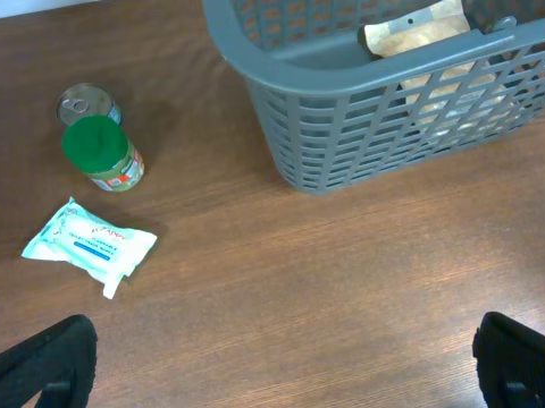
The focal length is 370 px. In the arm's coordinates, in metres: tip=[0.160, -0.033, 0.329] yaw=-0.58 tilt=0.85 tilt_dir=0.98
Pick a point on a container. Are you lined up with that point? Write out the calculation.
Container: pixel (99, 149)
Spot straight below the gripper: (292, 352)
Error right in the picture ≈ -0.222 m
Error up in the picture ≈ 0.211 m
Picture right, in the arm's axes = (cos(yaw), sin(yaw)) = (cos(-0.58), sin(-0.58)) = (0.836, -0.548)
Picture up, in the arm's axes = (-sin(yaw), cos(yaw)) = (0.548, 0.836)
Move = error right * picture right + error up * picture up = -0.222 * (0.836, -0.548) + 0.211 * (0.548, 0.836) = (-0.070, 0.298) m
Target = tip + move = (0.160, -0.033) + (-0.070, 0.298) = (0.090, 0.265) m
Length of the move = sqrt((-0.070)^2 + 0.298^2) = 0.306 m
Lined up (within 0.02 m)? 0.306 >= 0.02, so no
